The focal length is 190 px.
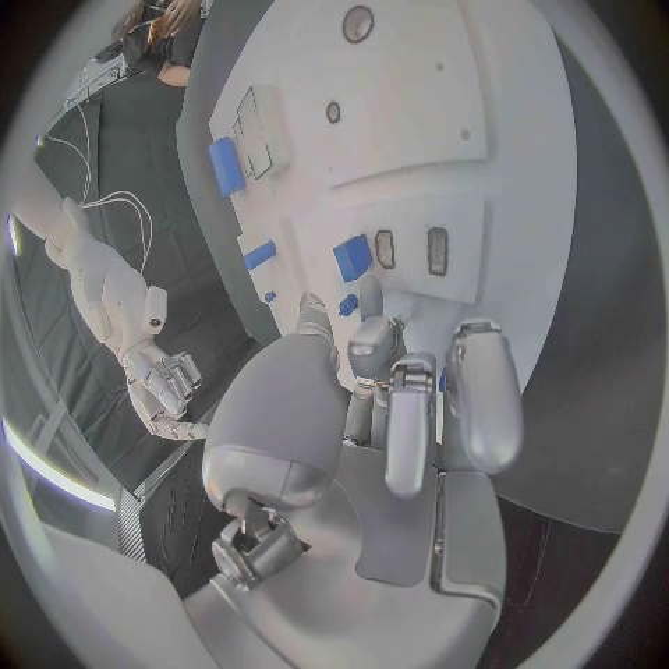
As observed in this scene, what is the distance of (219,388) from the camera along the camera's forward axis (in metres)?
1.203

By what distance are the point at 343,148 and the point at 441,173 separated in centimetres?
6.6

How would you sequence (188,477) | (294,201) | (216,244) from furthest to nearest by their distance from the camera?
(188,477)
(216,244)
(294,201)

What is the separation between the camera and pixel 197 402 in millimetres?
1053

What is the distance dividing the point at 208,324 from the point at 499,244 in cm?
129.8

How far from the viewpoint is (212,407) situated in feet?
3.731

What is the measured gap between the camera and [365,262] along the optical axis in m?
0.133

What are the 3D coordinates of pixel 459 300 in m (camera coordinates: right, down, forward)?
(0.077, -0.019, 0.105)

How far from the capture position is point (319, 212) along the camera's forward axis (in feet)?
0.508

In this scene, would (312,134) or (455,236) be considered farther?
(312,134)

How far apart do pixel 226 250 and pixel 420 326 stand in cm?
46.0

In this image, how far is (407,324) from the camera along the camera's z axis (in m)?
0.155

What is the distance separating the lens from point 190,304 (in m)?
0.875

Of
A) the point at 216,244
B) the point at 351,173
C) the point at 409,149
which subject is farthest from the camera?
the point at 216,244

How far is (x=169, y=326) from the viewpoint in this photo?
0.795m

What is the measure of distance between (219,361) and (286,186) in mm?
1288

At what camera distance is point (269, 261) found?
0.793ft

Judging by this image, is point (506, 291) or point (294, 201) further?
point (294, 201)

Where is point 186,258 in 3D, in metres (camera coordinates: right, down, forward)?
(-0.812, -0.337, 0.782)

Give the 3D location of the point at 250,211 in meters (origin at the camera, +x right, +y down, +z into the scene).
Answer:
(-0.128, -0.147, 0.234)

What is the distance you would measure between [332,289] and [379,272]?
71mm

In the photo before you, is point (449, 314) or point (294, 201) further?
point (294, 201)

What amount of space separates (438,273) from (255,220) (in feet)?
0.802
